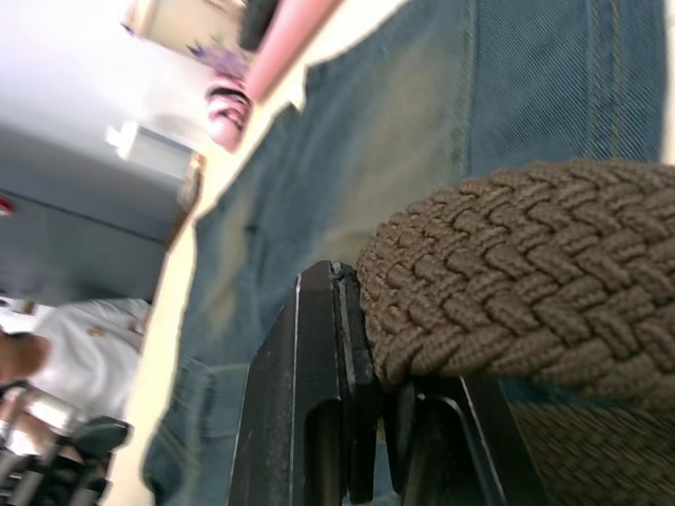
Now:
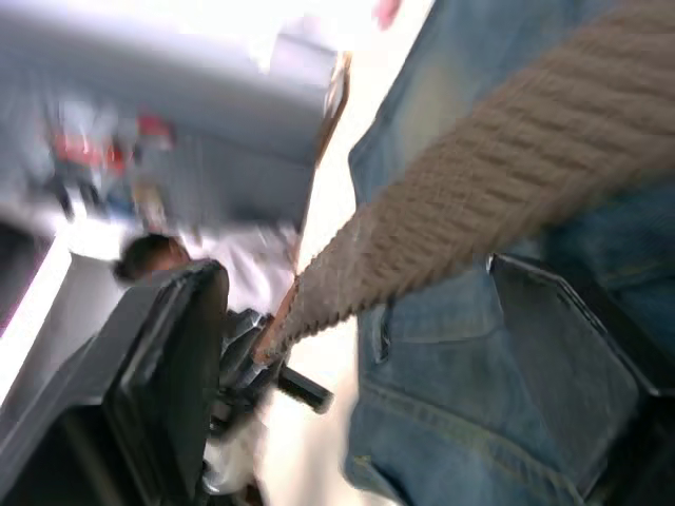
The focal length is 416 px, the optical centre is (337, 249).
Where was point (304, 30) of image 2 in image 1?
[164, 128]
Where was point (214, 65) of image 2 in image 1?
[68, 145]
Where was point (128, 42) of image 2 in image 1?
out of view
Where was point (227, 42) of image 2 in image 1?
[84, 128]
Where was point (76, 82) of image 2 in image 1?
out of view
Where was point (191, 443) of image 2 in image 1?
on the gripper
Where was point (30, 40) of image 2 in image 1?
out of view
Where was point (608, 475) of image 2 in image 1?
on the gripper
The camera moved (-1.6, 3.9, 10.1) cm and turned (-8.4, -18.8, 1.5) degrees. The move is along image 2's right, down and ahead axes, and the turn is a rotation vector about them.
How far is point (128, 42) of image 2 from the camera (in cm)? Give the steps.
In image 1: out of view, so can't triangulate
Depth ≈ 84.0 cm
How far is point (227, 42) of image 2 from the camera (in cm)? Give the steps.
In image 1: (84, 128)
Lens distortion: small
Corrected for the turn = (84, 128) rotated by (8.4, 18.8, -1.5) degrees = (234, 84)
Parallax in y = 84 - 42 = 42 px
Pixels from centre = 84 - 249 = -165 px
Depth = (focal length × move down - pixels from centre × move ahead) / parallax = (416 × 3.9 - (-165) × 10.1) / 42 = (1622.4 - (-1666.5)) / 42 = 3288.9 / 42 = 78.3 cm
